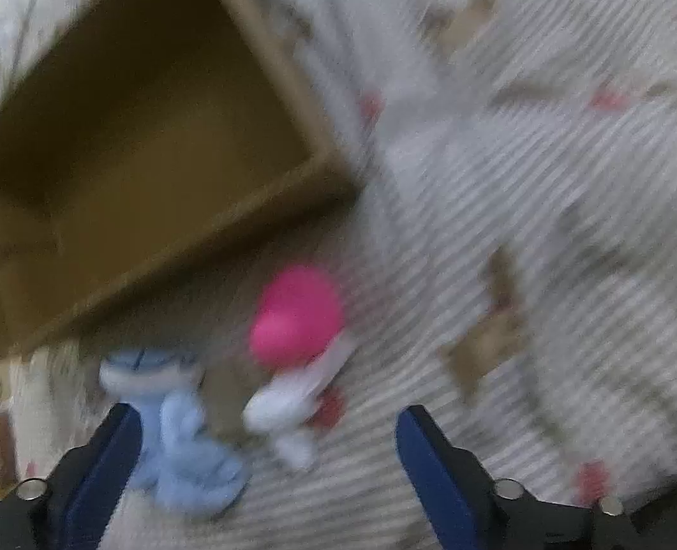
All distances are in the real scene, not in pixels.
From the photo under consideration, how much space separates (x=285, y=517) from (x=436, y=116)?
240 mm

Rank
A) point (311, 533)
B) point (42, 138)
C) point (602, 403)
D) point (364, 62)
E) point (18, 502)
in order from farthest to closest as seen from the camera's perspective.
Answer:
point (42, 138) > point (364, 62) > point (311, 533) > point (602, 403) > point (18, 502)

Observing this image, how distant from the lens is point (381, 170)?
211mm

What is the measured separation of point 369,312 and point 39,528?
6.49 inches

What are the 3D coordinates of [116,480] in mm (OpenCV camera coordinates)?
(-55, 53, 79)

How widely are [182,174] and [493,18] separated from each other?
0.25 metres

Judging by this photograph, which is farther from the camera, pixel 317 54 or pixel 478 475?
pixel 317 54

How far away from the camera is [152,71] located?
0.27 metres

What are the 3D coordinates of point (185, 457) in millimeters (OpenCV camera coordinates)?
(-76, 93, 173)

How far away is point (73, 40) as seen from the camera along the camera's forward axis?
0.18 m

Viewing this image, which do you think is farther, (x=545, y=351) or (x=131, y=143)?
(x=131, y=143)

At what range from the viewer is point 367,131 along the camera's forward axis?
22.4 centimetres

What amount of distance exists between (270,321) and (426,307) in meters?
0.07

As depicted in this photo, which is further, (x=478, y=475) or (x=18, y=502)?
(x=478, y=475)

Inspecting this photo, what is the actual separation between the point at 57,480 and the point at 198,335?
0.561 ft

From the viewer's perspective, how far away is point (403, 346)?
178mm

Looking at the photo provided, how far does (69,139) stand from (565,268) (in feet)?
1.27

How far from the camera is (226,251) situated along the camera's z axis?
0.705 ft

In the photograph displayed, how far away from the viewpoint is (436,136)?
213mm

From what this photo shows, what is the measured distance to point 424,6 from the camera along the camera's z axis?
9.10 inches

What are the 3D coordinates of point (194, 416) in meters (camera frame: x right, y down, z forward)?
(-0.075, 0.075, 0.189)

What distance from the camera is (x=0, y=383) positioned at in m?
1.23

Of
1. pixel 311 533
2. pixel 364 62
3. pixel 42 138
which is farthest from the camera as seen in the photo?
pixel 42 138
